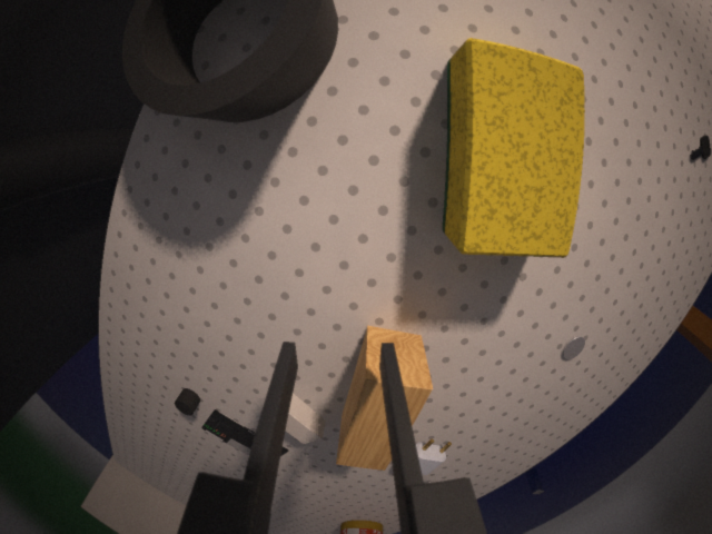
Query: Is the cap seen at (187, 402) nearer than 48cm to the camera or not?
Options: Yes | No
Result: Yes
Query: Find the depth of the plug seen at (431, 455).
Options: 11.9cm | 21.7cm
Result: 21.7cm
Query: What distance separates the plug seen at (431, 455) from the cap seen at (187, 402)?
Options: 22.4cm | 42.9cm | 81.9cm
Result: 22.4cm
Query: In terms of distance from the camera, by what margin does the block seen at (369, 407) exceed the sponge seen at (512, 151)?
Options: 7.9cm | 4.1cm
Result: 4.1cm
Query: How far is the spot at pixel (500, 162) to the block seen at (369, 407)?
Options: 13.8cm | 22.6cm | 8.4cm
Result: 13.8cm
Query: Compared with the coin seen at (573, 347), is the card seen at (231, 432) closer to the camera?
Options: No | Yes
Result: No
